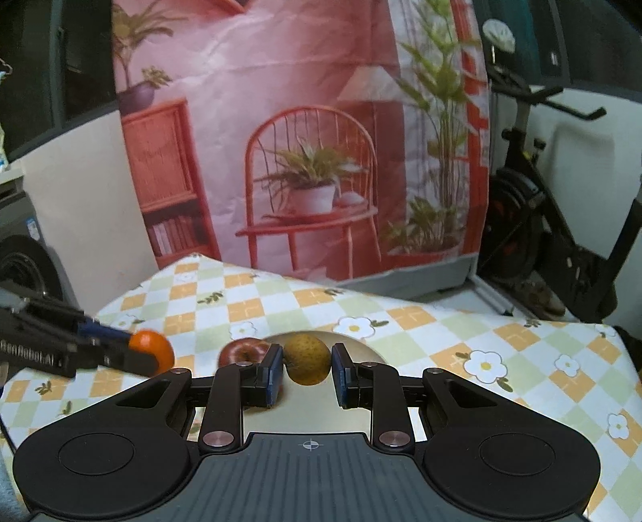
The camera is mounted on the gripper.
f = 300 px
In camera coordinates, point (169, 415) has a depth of 2.5 in.
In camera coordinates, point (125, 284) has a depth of 47.1 in.
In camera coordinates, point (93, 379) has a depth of 13.4 in.
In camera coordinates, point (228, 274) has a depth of 23.2 in.
